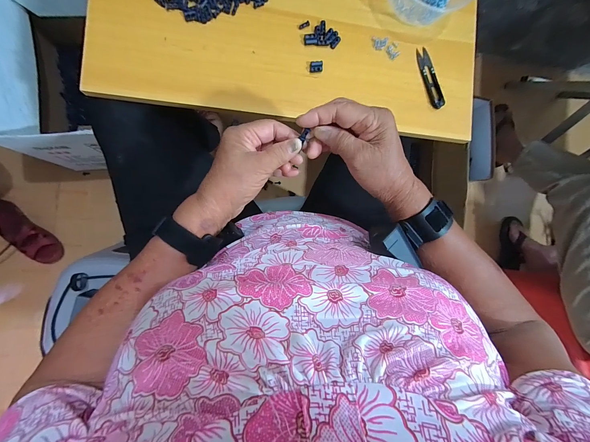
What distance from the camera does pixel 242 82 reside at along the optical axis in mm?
375

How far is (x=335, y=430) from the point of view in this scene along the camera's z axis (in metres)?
0.133

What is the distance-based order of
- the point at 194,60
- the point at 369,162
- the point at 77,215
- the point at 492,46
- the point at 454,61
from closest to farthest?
the point at 369,162 < the point at 194,60 < the point at 454,61 < the point at 77,215 < the point at 492,46

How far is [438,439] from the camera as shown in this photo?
0.136 metres

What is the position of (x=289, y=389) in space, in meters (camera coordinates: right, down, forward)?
(-0.003, 0.098, 0.147)

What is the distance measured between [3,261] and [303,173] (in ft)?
3.062

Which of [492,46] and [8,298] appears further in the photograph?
[492,46]

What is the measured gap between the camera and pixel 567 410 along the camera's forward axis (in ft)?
0.571

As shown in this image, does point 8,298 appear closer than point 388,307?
No

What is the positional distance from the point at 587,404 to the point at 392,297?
0.150 metres

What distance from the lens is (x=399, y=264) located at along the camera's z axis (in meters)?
0.256

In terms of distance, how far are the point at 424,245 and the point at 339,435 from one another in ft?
0.687

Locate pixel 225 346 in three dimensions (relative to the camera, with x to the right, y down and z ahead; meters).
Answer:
(-0.045, 0.082, 0.163)

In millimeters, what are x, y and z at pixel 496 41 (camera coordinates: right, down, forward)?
(715, -639, 899)

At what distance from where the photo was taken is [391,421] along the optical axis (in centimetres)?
14.0

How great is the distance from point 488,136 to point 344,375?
3.400ft

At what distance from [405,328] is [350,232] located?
158mm

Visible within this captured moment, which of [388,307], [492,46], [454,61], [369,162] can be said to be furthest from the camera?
[492,46]

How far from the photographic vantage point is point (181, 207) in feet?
0.829

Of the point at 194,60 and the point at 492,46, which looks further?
the point at 492,46

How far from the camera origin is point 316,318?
190 millimetres

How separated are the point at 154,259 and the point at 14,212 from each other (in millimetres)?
877

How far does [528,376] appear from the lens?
20.4cm
